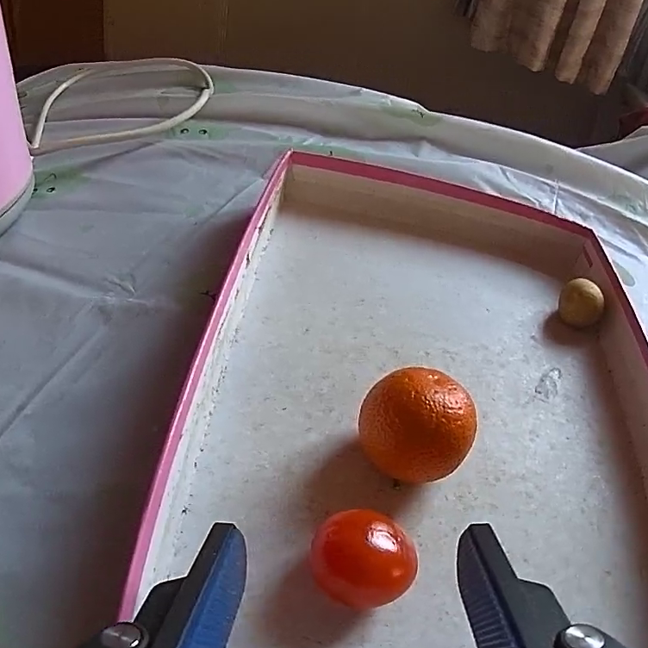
**Question:** With y measured upward from the image's bottom edge, is the y of the small red fruit seen at (364, 557) less than the y of the orange seen at (419, 424)?
a) yes
b) no
**Answer:** a

**Question:** Does the part of the tray seen at (225, 302) fall inside the left half of the frame?
a) no
b) yes
**Answer:** b

